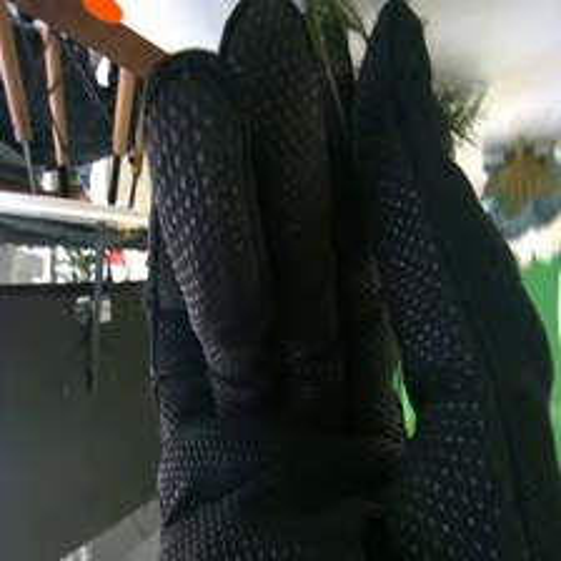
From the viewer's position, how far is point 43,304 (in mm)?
565

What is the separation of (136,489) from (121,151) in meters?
0.479

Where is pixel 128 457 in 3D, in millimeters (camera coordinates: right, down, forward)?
(-378, 246, 688)

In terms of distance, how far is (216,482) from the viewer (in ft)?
0.245

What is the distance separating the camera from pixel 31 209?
0.580 metres

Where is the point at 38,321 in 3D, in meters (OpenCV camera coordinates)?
(-0.488, 0.049, 0.559)

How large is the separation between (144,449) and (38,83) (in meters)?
0.645

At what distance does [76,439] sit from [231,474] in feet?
2.318

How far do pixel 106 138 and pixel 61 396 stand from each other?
471 millimetres

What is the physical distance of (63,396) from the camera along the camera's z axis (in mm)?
590

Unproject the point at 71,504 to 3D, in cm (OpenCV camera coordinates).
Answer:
(-45.2, 27.2, 59.8)

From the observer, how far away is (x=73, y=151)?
0.830 meters

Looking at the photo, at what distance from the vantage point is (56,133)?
787mm

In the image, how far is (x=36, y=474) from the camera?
0.558 m

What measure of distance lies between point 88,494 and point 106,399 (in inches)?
4.65

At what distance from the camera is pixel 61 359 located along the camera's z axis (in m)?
0.586

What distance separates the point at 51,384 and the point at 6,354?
0.253 feet

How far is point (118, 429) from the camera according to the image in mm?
670
